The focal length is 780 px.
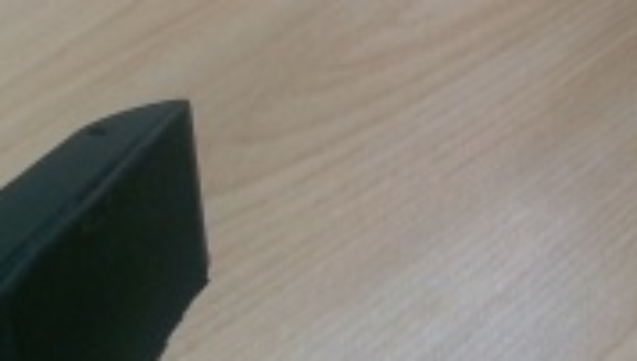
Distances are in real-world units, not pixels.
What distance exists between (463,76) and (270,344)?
0.084 m

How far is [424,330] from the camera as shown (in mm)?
183

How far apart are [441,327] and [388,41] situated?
0.266ft

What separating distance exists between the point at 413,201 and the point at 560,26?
67mm

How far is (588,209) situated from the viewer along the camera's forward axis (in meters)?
0.187

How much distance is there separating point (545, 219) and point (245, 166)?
7.8 centimetres

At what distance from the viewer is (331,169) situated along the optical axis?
203mm

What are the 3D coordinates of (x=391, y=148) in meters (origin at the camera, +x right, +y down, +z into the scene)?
(0.019, -0.008, 0.203)

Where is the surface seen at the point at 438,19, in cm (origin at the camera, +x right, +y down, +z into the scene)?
(3.4, -4.6, 21.7)

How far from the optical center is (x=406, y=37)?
21.6 centimetres

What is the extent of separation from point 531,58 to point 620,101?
2.7 centimetres

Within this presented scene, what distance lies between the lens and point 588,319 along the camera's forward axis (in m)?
0.177

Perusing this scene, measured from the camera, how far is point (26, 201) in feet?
0.248

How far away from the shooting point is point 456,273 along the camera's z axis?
187 mm

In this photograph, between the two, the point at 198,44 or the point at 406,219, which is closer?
the point at 406,219

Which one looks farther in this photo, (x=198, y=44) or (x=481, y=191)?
(x=198, y=44)

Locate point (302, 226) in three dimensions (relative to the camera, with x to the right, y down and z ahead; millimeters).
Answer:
(-3, 11, 198)

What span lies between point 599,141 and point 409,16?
2.56 inches

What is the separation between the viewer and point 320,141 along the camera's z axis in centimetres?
20.7

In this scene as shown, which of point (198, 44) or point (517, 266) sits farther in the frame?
point (198, 44)

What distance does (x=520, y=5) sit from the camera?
0.704ft
